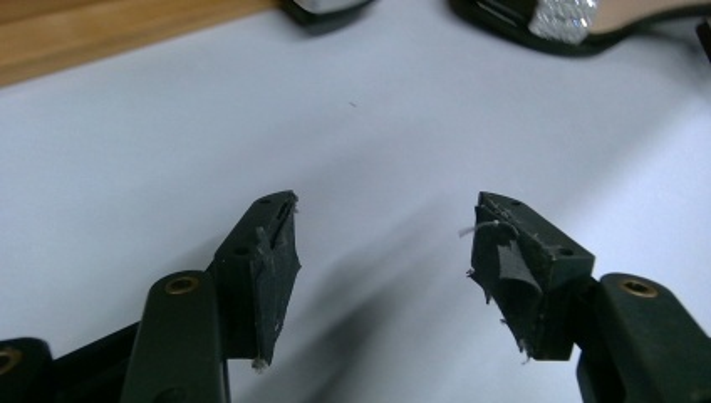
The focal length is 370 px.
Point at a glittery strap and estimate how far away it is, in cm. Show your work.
Pixel: (560, 20)
Opposite edges: (532, 21), (591, 21)
Span in pixels = 591 - 532 = 59 px
True span ~ 3.1 cm
Distance from the camera = focal length * true span / span in pixels = 370 * 3.1 / 59 = 19.4 cm
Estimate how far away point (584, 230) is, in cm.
16.2
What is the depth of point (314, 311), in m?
0.124
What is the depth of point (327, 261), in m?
0.133
